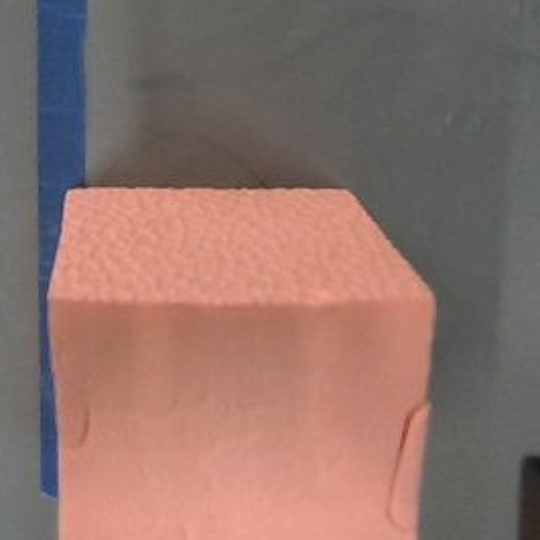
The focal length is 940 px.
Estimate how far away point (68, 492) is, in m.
0.146
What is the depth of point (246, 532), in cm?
14.9
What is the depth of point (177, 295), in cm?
14.5
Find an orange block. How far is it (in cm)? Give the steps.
Position in the image: (244, 331)
Edge pixels: (59, 408), (427, 408)
Size in the image = 427 − 59 = 368 px
Actual size ≈ 5.7 cm
Distance = focal length × actual size ÷ size in the image = 940 × 5.7 ÷ 368 = 14.6 cm
